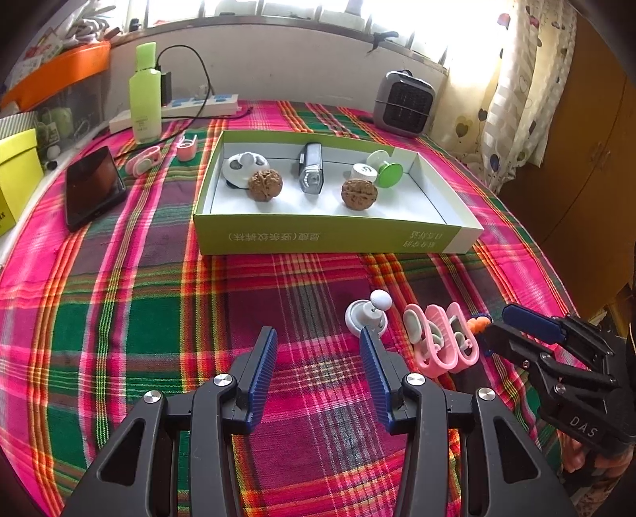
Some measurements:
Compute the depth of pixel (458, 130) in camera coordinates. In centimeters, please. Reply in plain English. The estimated depth of pixel (458, 130) from the camera is 57.9 centimeters.
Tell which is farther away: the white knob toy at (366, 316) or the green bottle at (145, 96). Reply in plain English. Comparing the white knob toy at (366, 316) with the green bottle at (145, 96), the object at greater depth is the green bottle.
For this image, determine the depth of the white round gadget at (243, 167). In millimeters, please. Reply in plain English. The depth of the white round gadget at (243, 167) is 200 millimeters.
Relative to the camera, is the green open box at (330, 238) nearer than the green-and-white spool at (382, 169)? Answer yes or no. yes
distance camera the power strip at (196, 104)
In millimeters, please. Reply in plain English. The power strip at (196, 104) lies at roughly 311 millimeters from the camera.
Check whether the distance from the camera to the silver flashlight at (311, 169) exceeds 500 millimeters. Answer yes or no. no
